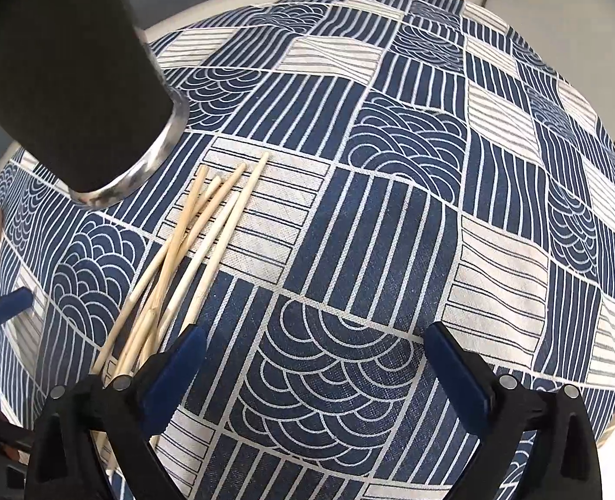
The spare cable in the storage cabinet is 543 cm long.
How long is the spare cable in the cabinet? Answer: The spare cable is 543 cm long.
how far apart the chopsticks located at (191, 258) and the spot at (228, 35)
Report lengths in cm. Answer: 22.9
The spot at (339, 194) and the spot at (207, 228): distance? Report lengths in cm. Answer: 7.0
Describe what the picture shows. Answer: A wrist-camera view of a gripper over a navy-and-white patterned cloth, with a bunch of thin wooden sticks and part of a black cylindrical object on the left.
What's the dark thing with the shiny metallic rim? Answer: It looks like a black cylindrical container, such as a cup or tumbler, only partly in view.
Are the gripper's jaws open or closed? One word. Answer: Open
